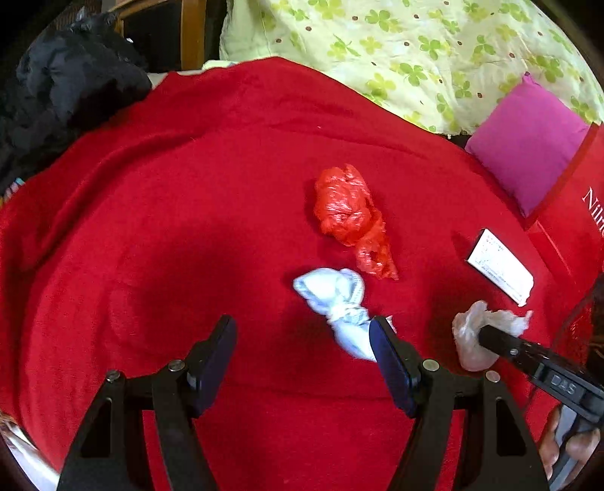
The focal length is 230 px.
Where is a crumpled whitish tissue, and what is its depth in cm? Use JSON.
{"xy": [475, 332], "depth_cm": 14.4}
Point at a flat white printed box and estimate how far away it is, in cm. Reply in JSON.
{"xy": [499, 266], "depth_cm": 19.3}
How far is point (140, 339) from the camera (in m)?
0.141
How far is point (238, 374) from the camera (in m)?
0.143
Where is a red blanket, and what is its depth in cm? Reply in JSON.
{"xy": [158, 211], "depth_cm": 21.3}
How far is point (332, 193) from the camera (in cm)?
20.6
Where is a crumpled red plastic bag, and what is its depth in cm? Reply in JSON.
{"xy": [349, 215], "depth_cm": 20.0}
